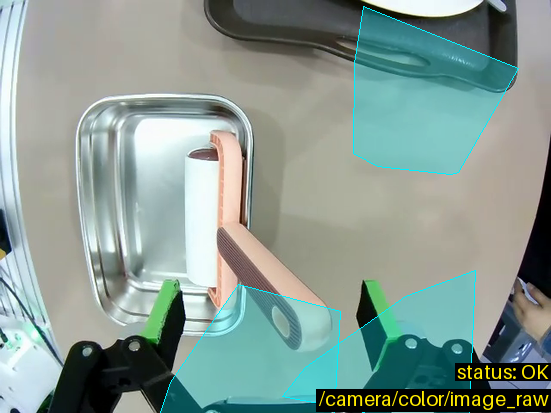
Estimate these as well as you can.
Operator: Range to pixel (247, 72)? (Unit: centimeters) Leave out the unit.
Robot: 23.4
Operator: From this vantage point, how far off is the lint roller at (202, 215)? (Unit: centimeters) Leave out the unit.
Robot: 21.5
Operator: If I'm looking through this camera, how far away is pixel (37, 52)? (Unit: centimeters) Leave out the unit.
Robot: 20.6
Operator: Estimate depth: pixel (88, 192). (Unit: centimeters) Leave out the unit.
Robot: 20.6
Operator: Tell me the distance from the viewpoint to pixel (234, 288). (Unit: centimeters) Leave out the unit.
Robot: 22.7
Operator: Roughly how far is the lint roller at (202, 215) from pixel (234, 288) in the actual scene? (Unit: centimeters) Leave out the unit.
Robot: 5.9
